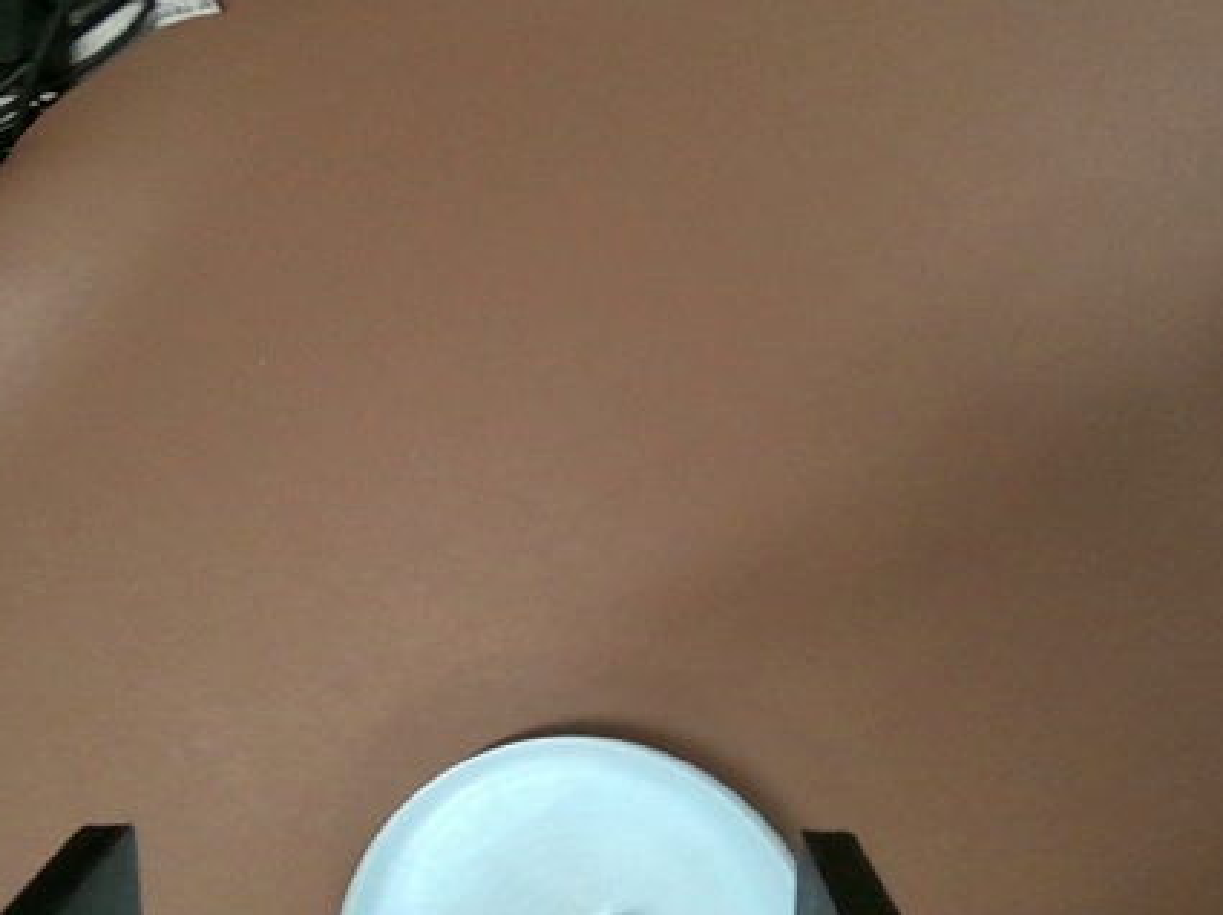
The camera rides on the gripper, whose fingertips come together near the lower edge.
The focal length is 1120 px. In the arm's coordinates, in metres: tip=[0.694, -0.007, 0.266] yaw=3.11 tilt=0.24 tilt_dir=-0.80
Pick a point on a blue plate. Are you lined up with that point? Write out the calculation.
Blue plate: pixel (533, 844)
Going straight down, the gripper lands at: (635, 685)
Offset right in the image ≈ -0.039 m
Offset up in the image ≈ -0.059 m
Image right, in the arm's axes = (cos(yaw), sin(yaw)) = (cos(3.11), sin(3.11)) = (-1.000, 0.032)
Image up, in the arm's axes = (-sin(yaw), cos(yaw)) = (-0.032, -1.000)
Move = offset right · image right + offset up · image up = -0.039 · (-1.000, 0.032) + (-0.059) · (-0.032, -1.000) = (0.041, 0.058) m
Target = tip + move = (0.694, -0.007) + (0.041, 0.058) = (0.735, 0.051) m
Length of the move = √(0.041² + 0.058²) = 0.071 m
Lined up (within 0.02 m)? 0.071 ≥ 0.02, so no
